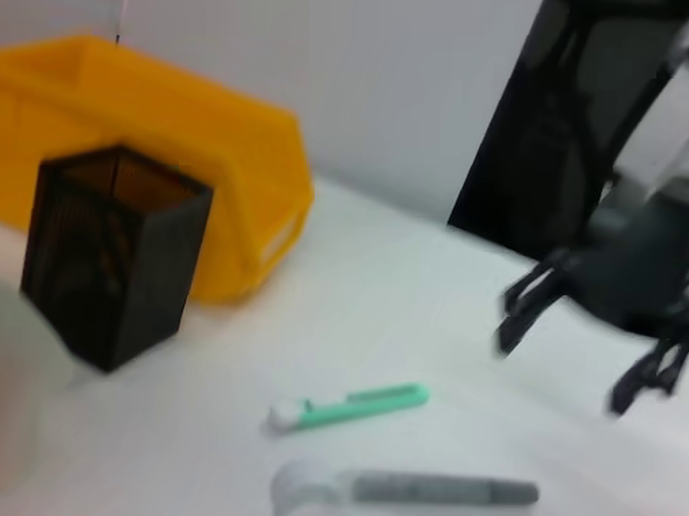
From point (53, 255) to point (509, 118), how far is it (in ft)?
4.459

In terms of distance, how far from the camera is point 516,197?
1675 mm

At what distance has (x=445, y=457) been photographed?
0.498 metres

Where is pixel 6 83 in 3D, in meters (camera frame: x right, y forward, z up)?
(-0.212, 0.515, 0.110)

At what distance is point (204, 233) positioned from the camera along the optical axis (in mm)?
485

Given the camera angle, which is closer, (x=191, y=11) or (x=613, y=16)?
(x=191, y=11)

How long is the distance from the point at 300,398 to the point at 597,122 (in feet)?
4.161

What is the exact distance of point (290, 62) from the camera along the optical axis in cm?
84.9

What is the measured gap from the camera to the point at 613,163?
5.223 feet

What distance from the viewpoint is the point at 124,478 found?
0.397m

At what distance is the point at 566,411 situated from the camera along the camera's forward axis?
0.594 m

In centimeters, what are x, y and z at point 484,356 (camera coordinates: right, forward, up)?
(10.5, 62.6, -7.5)

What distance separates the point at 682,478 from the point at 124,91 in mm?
486

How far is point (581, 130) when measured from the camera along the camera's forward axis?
1624 mm

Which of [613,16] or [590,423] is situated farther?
[613,16]

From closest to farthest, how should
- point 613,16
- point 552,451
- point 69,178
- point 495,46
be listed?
point 69,178, point 552,451, point 495,46, point 613,16

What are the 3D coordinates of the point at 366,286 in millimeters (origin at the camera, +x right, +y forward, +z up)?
(18, 670, -23)

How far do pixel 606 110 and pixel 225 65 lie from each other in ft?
3.197

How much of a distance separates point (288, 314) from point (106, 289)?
174mm

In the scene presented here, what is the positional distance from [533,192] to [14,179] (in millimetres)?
1257

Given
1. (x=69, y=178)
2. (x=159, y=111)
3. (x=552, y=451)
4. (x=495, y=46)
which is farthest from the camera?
(x=495, y=46)

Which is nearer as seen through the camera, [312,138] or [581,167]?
[312,138]

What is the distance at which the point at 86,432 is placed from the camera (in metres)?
0.417
